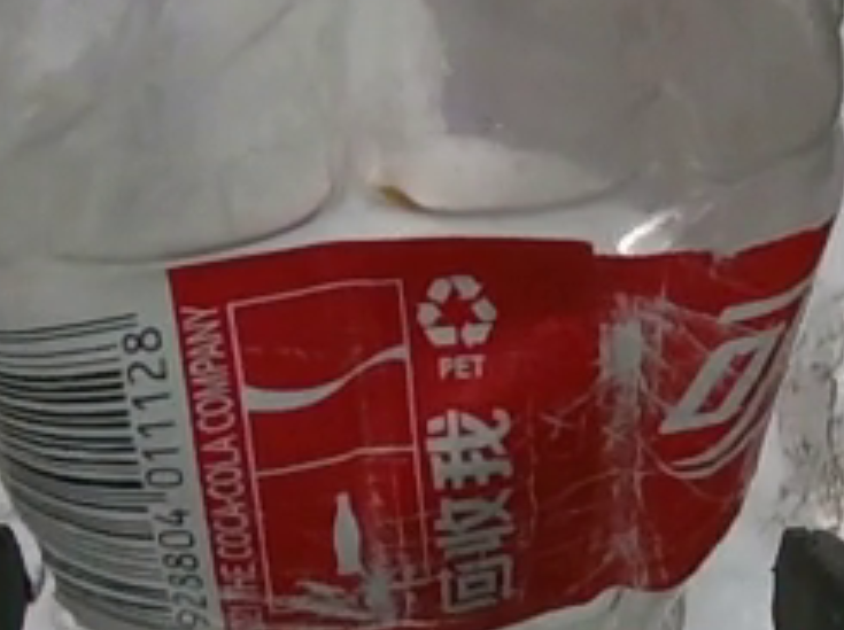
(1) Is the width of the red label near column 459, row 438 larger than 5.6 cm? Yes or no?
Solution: no
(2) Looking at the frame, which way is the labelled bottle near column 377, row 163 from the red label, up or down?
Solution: up
